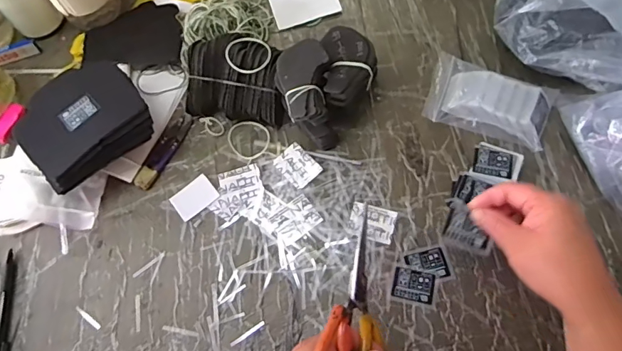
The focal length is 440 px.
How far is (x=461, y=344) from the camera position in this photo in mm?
411

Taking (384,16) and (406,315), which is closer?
(406,315)

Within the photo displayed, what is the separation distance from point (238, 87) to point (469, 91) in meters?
0.27

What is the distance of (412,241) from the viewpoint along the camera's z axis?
455mm

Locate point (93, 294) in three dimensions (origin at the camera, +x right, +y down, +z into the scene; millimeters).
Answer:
(-229, 125, 462)

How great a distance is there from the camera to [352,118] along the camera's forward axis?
20.51 inches

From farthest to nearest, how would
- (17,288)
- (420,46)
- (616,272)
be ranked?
(420,46) → (17,288) → (616,272)

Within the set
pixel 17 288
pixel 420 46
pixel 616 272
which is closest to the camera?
pixel 616 272

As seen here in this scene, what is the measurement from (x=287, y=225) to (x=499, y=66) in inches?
12.70

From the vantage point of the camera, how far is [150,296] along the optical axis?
17.94 inches

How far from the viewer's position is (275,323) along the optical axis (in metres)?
0.43

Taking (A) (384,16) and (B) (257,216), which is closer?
(B) (257,216)

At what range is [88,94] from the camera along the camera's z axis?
496mm

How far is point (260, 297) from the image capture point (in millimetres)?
447

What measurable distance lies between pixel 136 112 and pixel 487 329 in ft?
1.39

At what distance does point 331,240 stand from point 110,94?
11.65 inches

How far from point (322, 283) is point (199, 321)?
0.13m

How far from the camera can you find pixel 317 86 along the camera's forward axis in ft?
1.52

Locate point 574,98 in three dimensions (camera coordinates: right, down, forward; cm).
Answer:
(30.5, -8.9, 50.0)

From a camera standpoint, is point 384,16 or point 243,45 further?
point 384,16

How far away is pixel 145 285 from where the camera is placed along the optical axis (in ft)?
1.51

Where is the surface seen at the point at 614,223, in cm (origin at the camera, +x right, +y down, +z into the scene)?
(31.3, 5.0, 44.5)

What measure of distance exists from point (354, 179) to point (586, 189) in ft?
0.81
